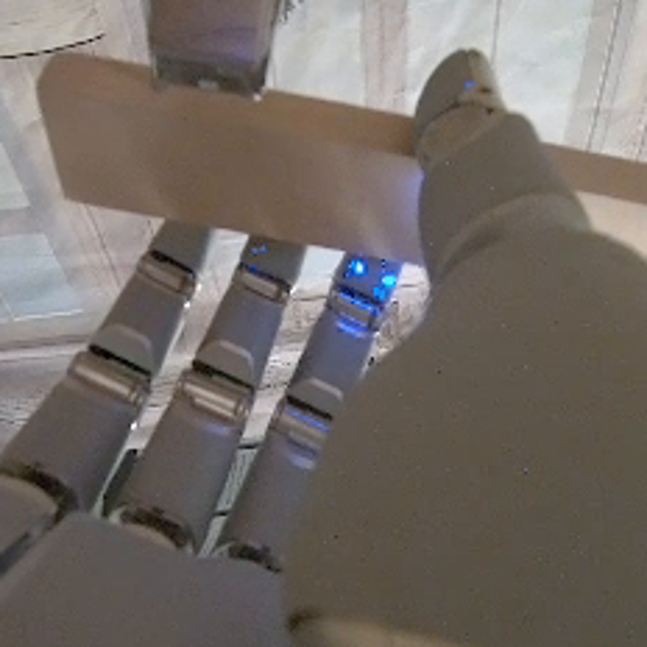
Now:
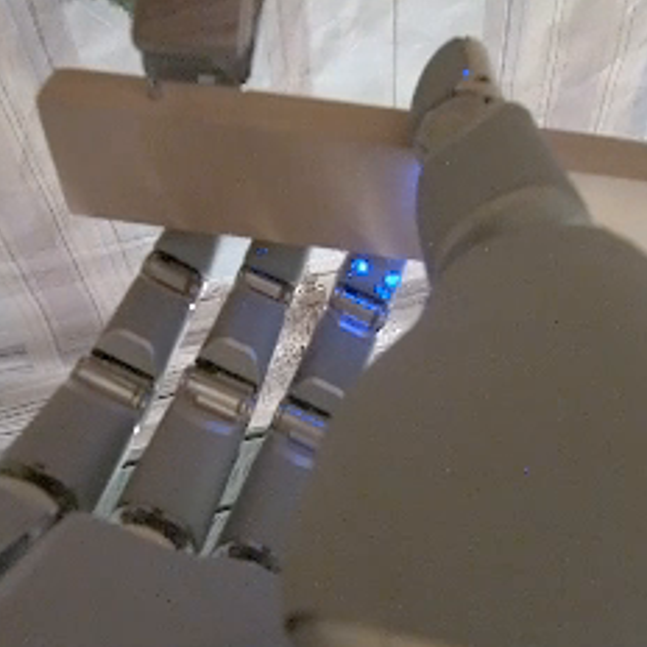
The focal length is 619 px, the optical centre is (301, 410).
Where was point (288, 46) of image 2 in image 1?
[386, 63]
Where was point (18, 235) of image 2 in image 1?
[111, 228]
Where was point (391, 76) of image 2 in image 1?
hidden
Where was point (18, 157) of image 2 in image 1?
hidden
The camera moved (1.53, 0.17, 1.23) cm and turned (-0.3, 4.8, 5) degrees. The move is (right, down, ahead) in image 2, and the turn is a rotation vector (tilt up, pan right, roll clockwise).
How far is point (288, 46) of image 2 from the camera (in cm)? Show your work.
In image 1: (386, 63)
Lens distortion: small, but non-square pixels can throw off triangulation
Estimated depth ≈ 53.4 cm
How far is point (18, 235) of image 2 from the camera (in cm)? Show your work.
In image 1: (111, 228)
Lens distortion: small, but non-square pixels can throw off triangulation
Estimated depth ≈ 62.5 cm
